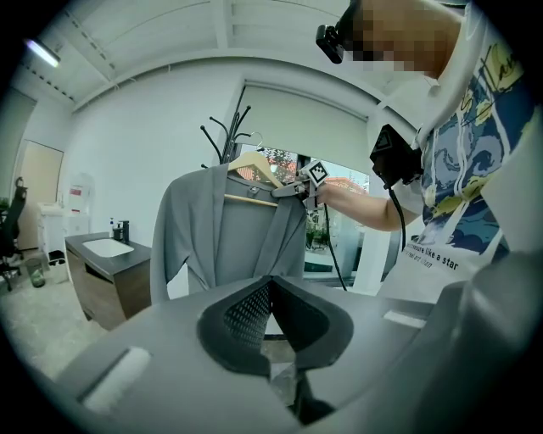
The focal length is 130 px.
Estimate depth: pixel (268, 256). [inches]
approx. 15.8 in
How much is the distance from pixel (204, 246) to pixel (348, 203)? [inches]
approx. 18.7 in
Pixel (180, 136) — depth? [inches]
approx. 32.8 in
